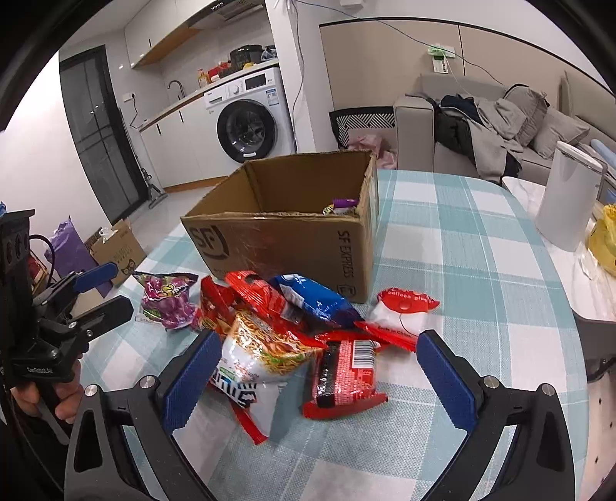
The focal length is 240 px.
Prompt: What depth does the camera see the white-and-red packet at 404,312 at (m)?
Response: 0.190

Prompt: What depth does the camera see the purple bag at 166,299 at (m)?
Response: 0.227

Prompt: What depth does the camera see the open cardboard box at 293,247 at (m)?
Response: 0.205

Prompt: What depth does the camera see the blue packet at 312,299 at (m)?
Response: 0.183

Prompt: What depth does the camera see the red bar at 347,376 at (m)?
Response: 0.158

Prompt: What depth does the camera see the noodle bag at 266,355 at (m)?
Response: 0.152

